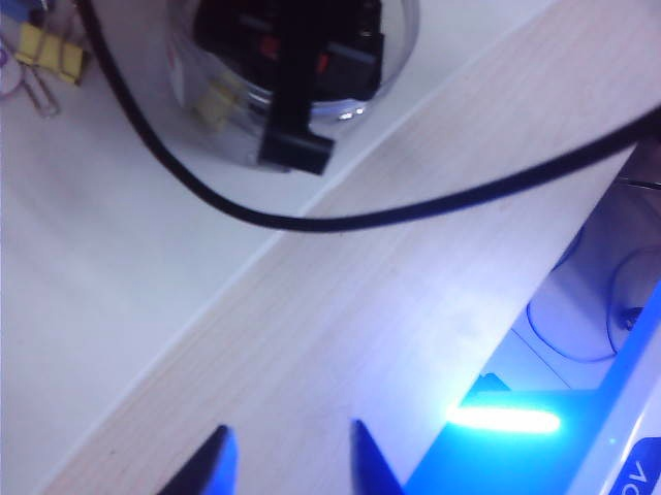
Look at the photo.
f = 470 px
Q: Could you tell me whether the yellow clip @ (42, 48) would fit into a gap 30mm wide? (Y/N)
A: Y
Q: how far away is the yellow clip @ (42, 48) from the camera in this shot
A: roughly 200mm
